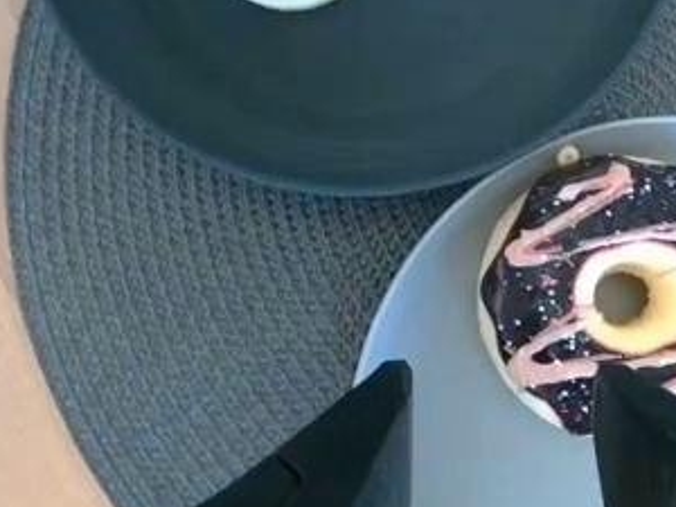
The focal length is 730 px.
Operator: How far away from the viewer does the surface at (343, 370) sit?
a. 81.9 centimeters
b. 154.9 centimeters
c. 43.3 centimeters
d. 22.9 centimeters
Robot: d
Operator: How far away from the viewer does the surface at (325, 239) sit?
a. 11.5 centimeters
b. 23.5 centimeters
Robot: b
Operator: How far away from the viewer does the surface at (593, 143) sit?
a. 12.8 centimeters
b. 7.9 centimeters
c. 20.8 centimeters
d. 4.8 centimeters
Robot: c
Operator: How far away from the viewer does the surface at (427, 203) sit?
a. 50.1 centimeters
b. 15.9 centimeters
c. 34.2 centimeters
d. 23.3 centimeters
Robot: d
